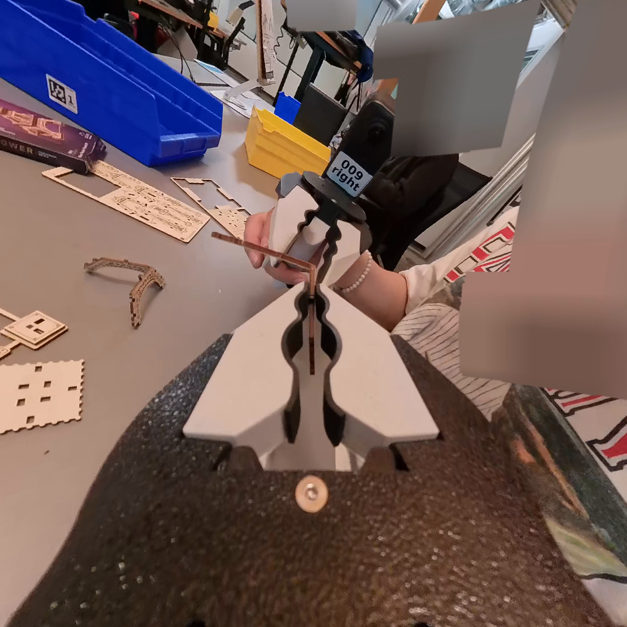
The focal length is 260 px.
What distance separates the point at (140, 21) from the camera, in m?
Looks like 2.764 metres.

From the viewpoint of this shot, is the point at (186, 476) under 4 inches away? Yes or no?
yes

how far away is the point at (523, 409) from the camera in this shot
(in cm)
21.5 centimetres.

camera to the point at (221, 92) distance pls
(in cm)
107.3 centimetres from the camera.

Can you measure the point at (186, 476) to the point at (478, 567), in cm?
Close to 5.5 centimetres.

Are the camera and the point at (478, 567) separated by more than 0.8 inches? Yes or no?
yes

